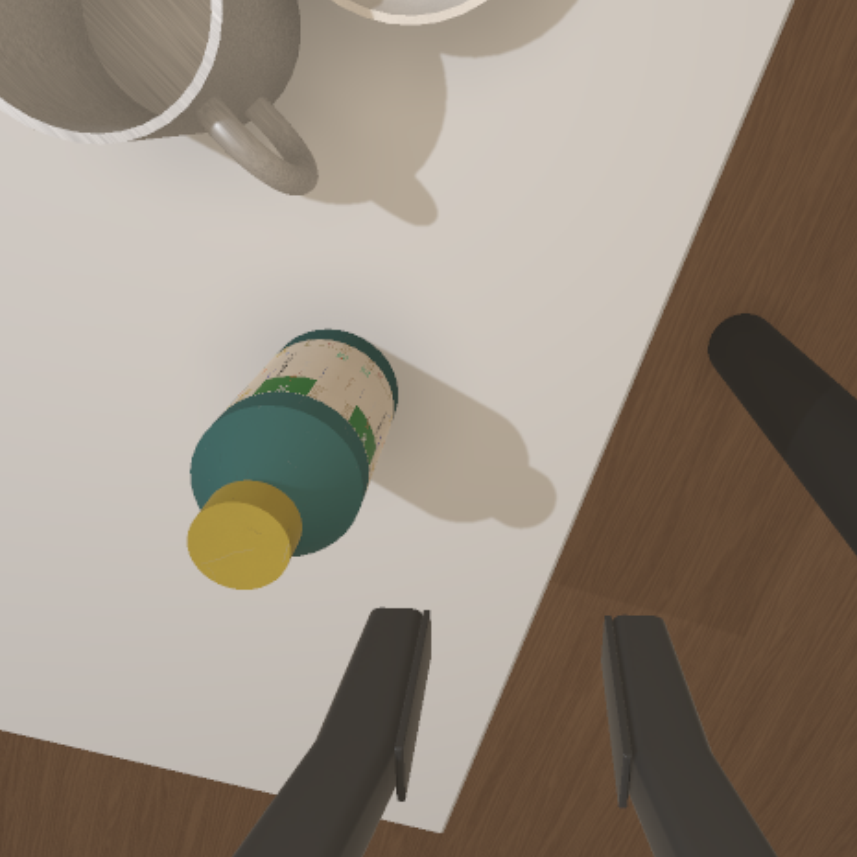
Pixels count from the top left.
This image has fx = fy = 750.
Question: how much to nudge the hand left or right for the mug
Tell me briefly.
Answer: My estimate is 0.153 metres to the left.

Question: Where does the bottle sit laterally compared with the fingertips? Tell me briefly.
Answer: Looks like 0.074 metres to the left.

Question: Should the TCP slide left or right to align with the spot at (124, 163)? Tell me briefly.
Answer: For the spot at (124, 163), it's left.

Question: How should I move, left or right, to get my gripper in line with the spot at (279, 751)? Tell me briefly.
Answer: Going by the photo, left.

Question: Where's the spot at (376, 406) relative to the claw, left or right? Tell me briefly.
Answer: Pretty sure it's left.

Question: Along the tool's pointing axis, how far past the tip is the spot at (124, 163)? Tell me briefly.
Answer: 0.209 metres more.

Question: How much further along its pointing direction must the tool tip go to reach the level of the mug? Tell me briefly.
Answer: Approximately 0.206 metres.

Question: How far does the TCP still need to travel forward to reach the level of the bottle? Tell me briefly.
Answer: The bottle is 0.110 metres ahead.

